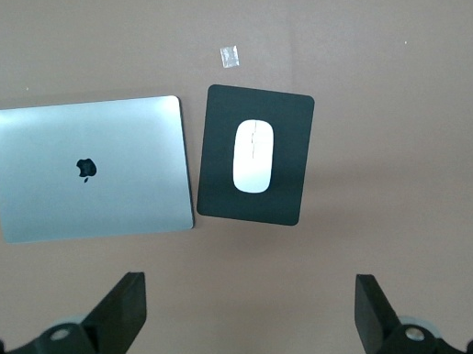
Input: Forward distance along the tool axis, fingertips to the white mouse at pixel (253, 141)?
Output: approximately 38.9 cm
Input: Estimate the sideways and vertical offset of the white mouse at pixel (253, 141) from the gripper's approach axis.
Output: 2.1 cm left, 3.8 cm up
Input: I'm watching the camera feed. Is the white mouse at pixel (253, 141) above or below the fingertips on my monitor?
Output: above
